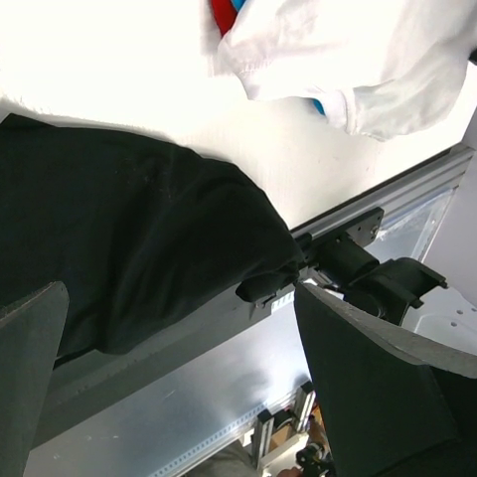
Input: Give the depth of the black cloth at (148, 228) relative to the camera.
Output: roughly 31.6 centimetres
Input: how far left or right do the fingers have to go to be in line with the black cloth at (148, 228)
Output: left: 2.7 centimetres
